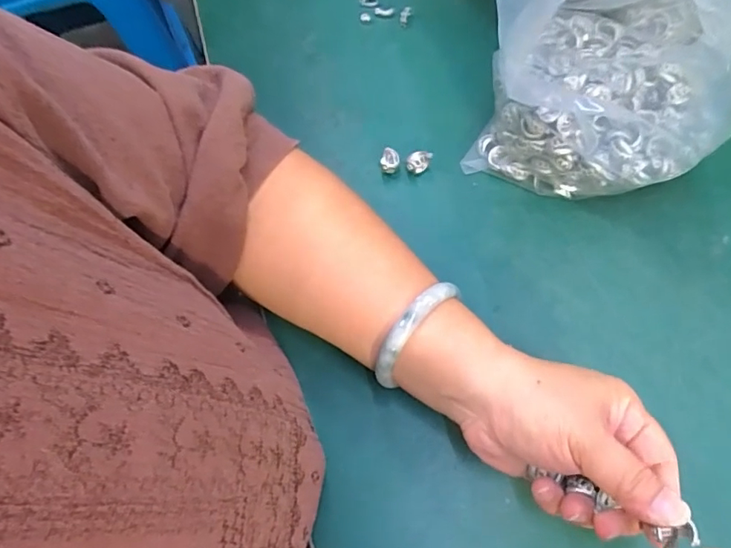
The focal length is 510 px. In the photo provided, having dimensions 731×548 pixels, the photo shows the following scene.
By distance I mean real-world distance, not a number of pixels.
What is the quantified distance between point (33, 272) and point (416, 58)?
0.343m

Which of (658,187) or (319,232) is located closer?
(319,232)

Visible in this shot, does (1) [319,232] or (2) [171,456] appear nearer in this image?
(2) [171,456]

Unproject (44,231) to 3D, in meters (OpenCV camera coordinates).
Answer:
(-0.107, -0.013, 0.188)

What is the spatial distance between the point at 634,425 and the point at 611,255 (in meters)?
0.141

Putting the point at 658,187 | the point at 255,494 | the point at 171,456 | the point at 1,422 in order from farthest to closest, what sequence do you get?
the point at 658,187
the point at 255,494
the point at 171,456
the point at 1,422

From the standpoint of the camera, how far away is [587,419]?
0.216 m

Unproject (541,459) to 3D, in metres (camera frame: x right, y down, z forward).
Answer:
(0.083, 0.087, 0.224)

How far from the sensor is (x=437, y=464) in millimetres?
288

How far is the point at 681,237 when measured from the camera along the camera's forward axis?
1.111 feet

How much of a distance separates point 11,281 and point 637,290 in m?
0.329

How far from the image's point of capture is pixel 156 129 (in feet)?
0.816

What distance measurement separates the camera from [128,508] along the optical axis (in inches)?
6.70

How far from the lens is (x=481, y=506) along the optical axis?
0.272 meters

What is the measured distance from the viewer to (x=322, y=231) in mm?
279

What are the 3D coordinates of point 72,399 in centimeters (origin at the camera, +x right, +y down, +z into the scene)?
(-9.1, 4.0, 16.9)

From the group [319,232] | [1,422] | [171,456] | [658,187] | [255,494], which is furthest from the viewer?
[658,187]

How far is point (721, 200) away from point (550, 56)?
0.535 feet

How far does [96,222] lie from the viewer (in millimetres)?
206

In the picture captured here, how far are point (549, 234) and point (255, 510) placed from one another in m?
0.255

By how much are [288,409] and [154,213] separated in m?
0.107

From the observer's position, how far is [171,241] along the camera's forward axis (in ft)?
0.863

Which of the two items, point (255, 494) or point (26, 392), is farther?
point (255, 494)
